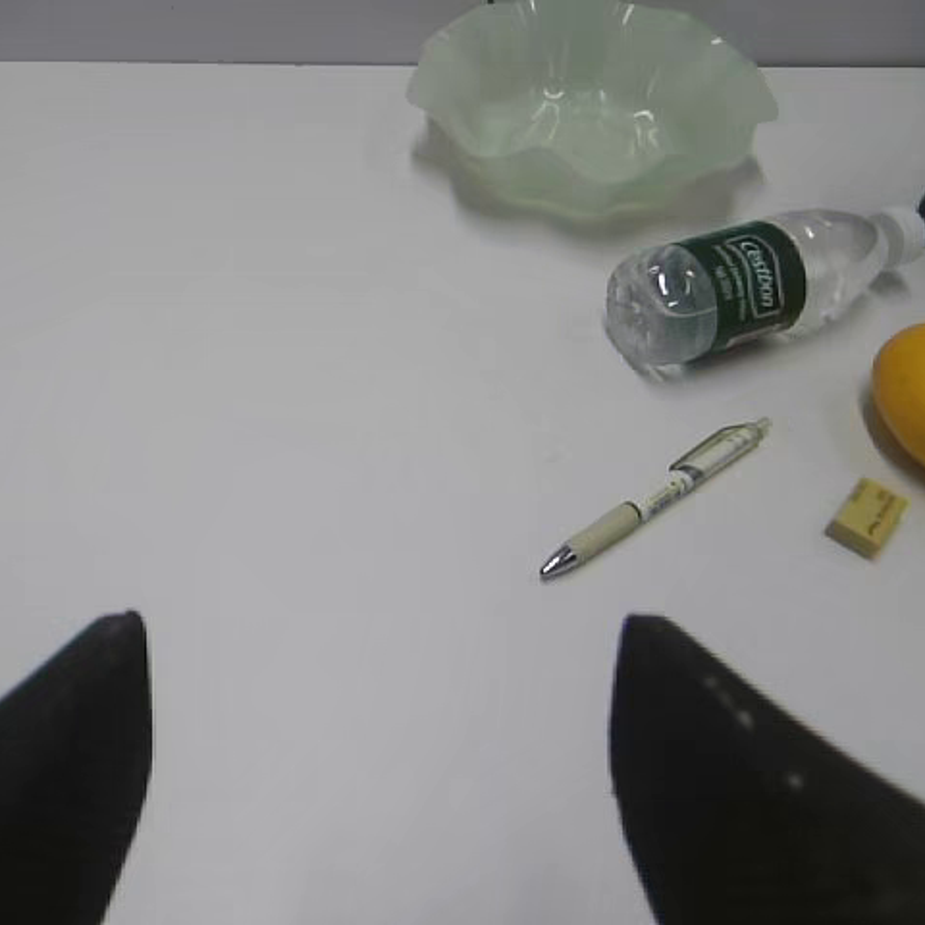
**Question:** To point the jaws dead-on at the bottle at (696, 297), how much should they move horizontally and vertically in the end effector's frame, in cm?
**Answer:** Right by 15.7 centimetres; down by 3.2 centimetres.

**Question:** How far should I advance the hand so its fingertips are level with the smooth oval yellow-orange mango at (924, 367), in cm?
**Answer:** 31.1 centimetres.

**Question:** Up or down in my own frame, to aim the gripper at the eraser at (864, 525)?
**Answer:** Down.

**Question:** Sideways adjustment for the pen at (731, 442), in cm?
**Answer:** Right by 17.1 centimetres.

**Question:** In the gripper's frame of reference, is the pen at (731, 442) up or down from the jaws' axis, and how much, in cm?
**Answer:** Down by 9.4 centimetres.

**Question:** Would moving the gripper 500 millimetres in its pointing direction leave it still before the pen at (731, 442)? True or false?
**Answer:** False.

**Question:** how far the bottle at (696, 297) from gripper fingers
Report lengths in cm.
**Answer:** 38.0 centimetres.

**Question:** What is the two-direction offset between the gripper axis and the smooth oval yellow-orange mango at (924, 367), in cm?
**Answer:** Right by 25.0 centimetres; down by 5.6 centimetres.

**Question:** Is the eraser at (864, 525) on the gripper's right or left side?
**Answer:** Right.

